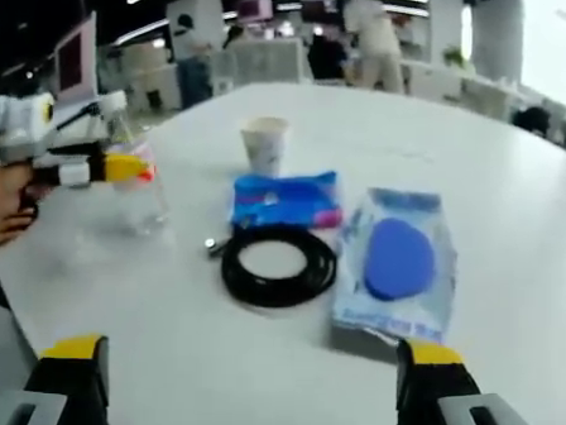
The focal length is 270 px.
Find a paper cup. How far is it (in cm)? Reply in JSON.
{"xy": [264, 144], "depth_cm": 35.4}
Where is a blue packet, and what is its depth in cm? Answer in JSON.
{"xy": [286, 199], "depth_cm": 32.6}
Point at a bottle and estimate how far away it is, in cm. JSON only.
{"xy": [138, 195], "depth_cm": 30.1}
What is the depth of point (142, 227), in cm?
32.5
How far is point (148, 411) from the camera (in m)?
0.160
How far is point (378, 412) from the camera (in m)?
0.139
